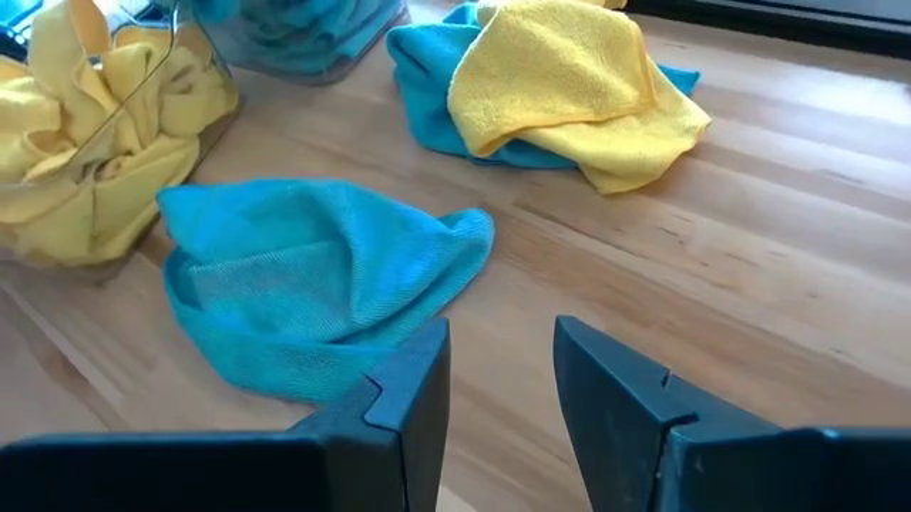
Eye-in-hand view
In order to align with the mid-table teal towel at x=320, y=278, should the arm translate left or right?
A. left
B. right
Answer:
A
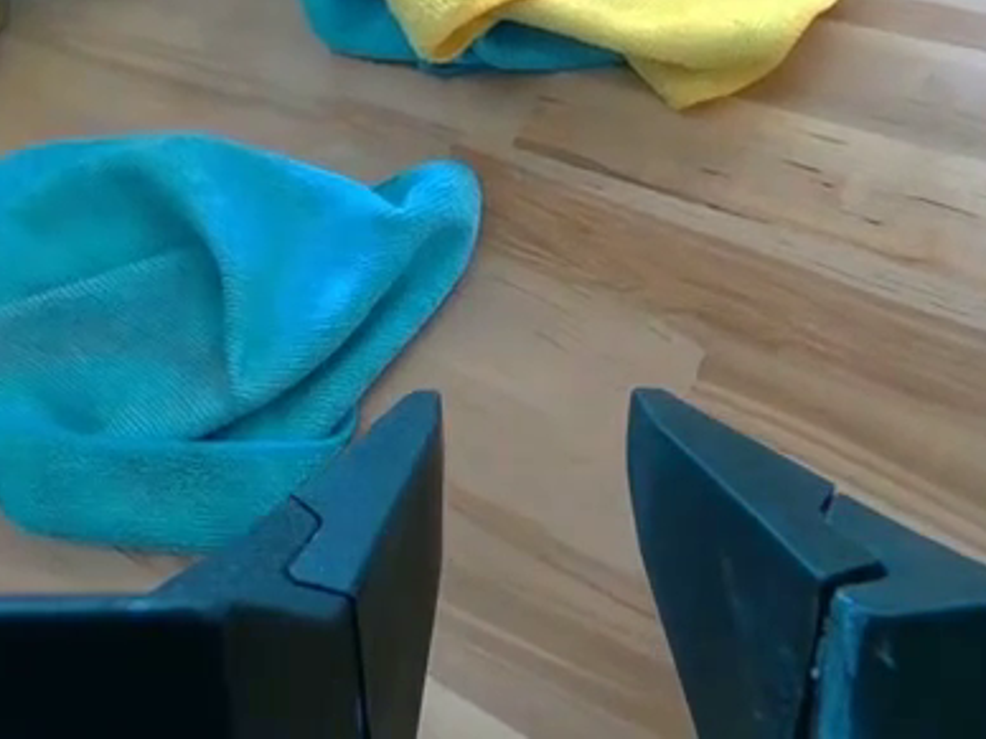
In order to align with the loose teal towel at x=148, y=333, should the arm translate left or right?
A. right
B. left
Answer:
B
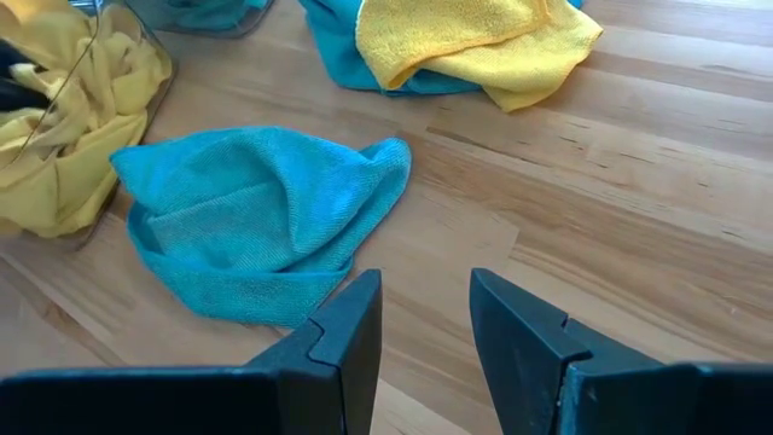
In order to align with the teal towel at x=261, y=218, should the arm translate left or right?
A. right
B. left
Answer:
B
